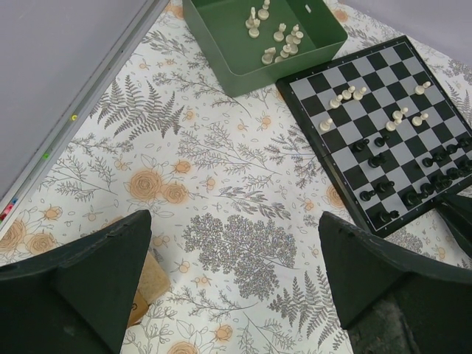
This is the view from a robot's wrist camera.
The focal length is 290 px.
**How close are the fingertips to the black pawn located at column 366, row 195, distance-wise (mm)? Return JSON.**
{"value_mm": 327}

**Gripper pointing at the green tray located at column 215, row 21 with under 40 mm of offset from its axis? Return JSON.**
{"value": false}

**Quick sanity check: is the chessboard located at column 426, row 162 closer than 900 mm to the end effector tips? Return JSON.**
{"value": true}

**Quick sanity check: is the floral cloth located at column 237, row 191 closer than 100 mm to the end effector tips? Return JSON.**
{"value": false}

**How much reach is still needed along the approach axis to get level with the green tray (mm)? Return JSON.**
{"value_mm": 432}

